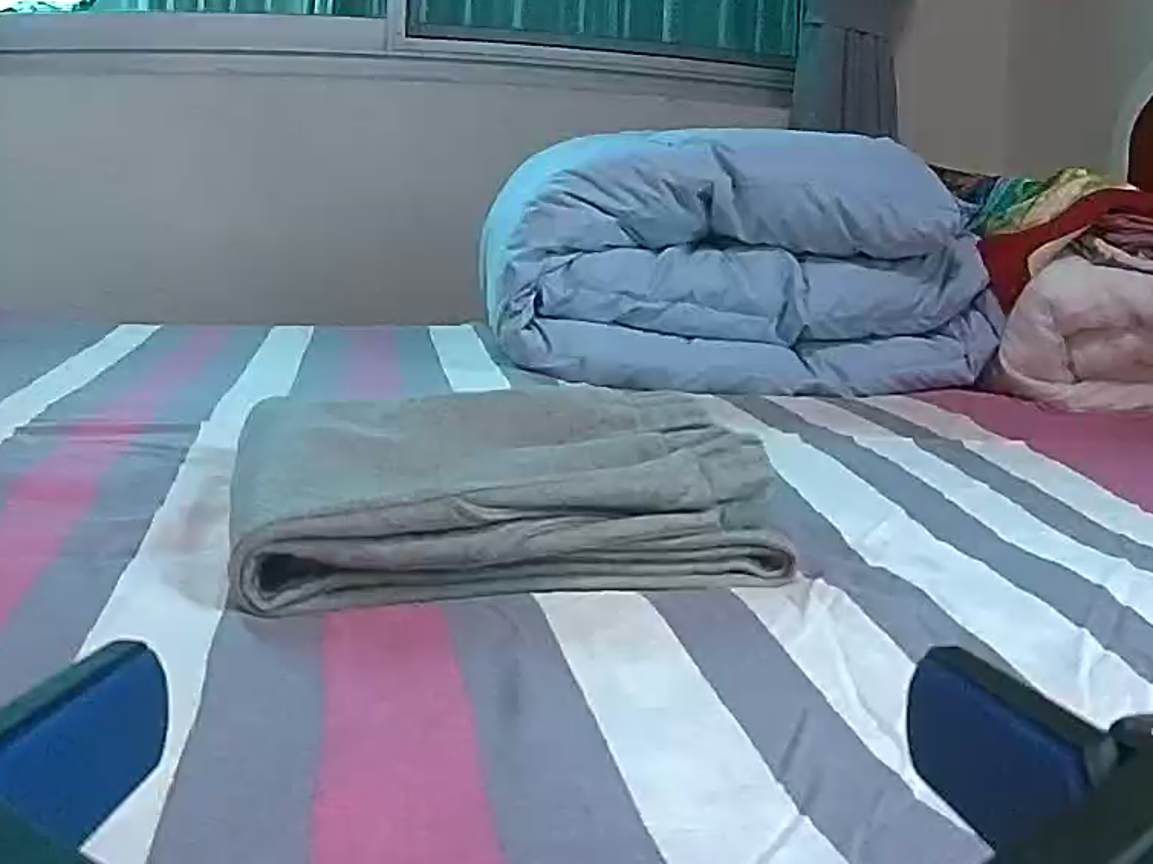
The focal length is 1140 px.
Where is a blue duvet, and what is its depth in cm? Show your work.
Position in the image: (743, 262)
Opposite edges: (482, 262), (979, 262)
Size in the image = 979 - 482 = 497 px
Physical size ~ 53.5 cm
Depth = focal length * physical size / size in the image = 1140 * 53.5 / 497 = 122.7 cm
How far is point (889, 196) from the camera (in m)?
1.136
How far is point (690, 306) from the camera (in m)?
1.130
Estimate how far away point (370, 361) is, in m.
1.185
